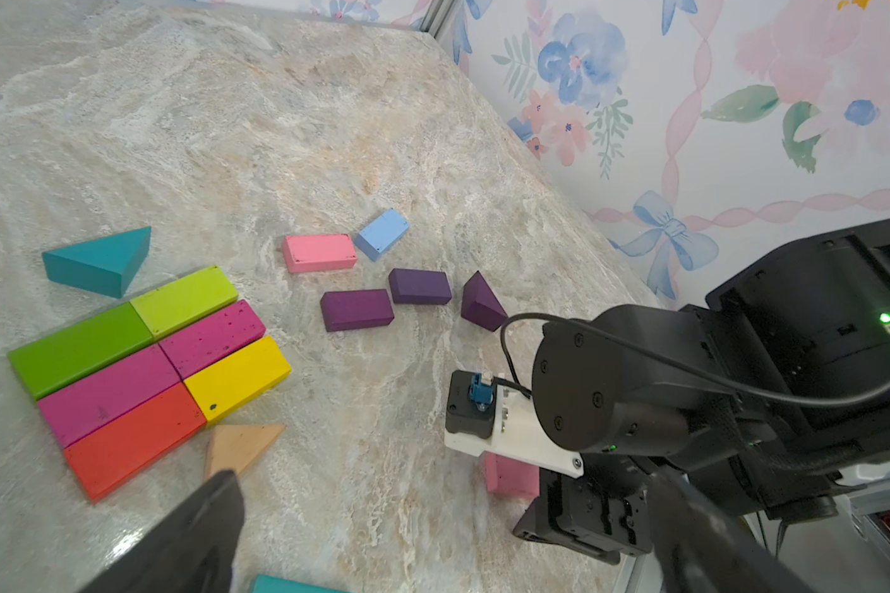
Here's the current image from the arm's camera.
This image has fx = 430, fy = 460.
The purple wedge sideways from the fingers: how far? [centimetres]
right 3.5

